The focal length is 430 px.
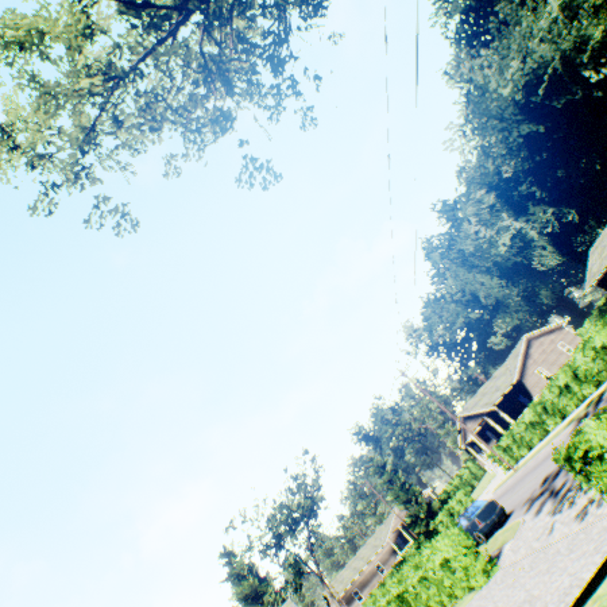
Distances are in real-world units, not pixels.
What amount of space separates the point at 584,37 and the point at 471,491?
61210mm

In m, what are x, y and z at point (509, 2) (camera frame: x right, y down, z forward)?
(24.22, -35.84, 48.05)

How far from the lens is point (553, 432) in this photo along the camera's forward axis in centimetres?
3321

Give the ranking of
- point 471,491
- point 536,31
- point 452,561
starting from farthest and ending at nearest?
1. point 471,491
2. point 536,31
3. point 452,561

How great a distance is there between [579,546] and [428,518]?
50.3 meters

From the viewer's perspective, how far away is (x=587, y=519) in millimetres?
13058

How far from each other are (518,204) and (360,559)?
194 feet

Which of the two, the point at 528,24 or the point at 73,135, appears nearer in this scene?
the point at 73,135

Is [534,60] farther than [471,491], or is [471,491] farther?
[471,491]

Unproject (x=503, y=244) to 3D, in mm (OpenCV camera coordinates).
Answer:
(35350, -11032, 76921)

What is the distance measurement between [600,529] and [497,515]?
46.6 feet

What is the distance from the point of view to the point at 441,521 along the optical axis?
57.1 meters

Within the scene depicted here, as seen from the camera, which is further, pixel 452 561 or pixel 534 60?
pixel 534 60

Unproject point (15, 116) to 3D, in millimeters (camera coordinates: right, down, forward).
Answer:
(-5335, -3489, 7482)

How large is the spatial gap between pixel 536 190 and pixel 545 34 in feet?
55.6

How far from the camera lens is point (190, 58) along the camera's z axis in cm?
1269

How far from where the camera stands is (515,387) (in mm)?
49536

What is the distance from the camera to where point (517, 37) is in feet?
140

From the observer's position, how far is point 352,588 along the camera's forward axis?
69.7 meters

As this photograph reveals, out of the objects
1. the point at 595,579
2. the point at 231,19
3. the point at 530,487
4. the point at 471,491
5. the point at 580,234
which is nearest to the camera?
the point at 595,579

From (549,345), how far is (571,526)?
42348 millimetres

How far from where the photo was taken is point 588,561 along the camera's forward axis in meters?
10.3

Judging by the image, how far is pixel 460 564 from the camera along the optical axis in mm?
18133
